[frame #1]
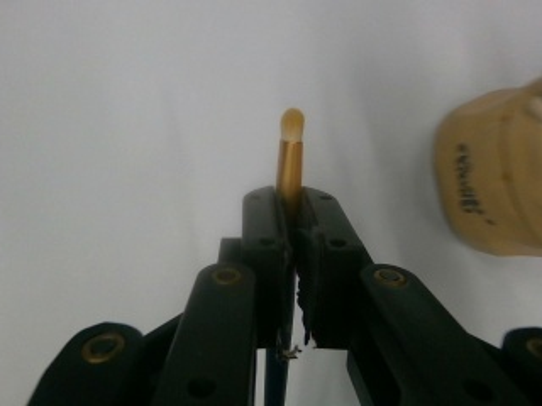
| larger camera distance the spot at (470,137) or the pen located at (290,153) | spot at (470,137) |
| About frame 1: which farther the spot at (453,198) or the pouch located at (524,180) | spot at (453,198) |
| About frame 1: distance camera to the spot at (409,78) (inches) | 8.5 |
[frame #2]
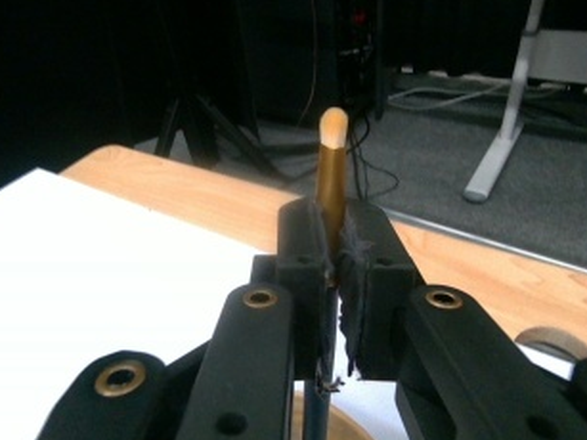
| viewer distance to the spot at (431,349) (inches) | 2.5 |
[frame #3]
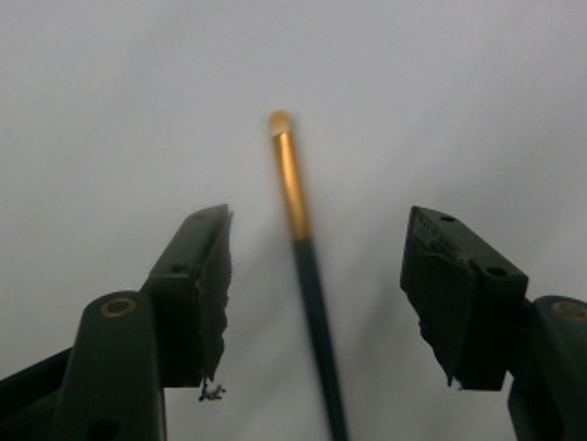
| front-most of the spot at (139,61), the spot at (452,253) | spot at (452,253) |
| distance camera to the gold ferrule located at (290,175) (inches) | 5.5 |
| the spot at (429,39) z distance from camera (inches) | 5.6 |
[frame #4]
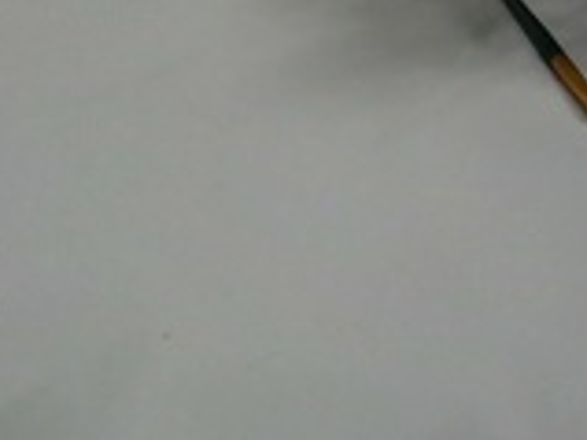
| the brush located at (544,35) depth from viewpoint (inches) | 14.0 |
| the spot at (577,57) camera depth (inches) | 14.2 |
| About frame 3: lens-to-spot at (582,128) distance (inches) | 5.7 |
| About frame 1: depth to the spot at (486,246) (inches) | 7.1 |
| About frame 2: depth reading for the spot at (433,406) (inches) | 2.7 |
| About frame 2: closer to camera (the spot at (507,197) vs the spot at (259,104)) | spot at (507,197) |
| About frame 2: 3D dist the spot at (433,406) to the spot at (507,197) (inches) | 56.4 |
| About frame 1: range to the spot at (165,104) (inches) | 8.1 |
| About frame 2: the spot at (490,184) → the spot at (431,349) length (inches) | 55.1 |
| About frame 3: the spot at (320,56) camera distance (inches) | 5.5 |
